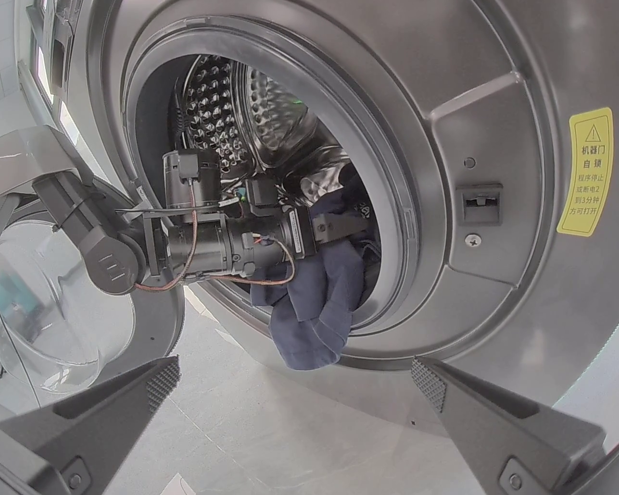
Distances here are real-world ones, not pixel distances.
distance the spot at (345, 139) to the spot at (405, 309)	0.132 m
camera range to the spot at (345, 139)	0.114 m
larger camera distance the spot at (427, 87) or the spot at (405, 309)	the spot at (405, 309)
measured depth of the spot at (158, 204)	0.289 m
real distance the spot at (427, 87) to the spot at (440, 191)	0.048 m
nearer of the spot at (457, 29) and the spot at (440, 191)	the spot at (457, 29)
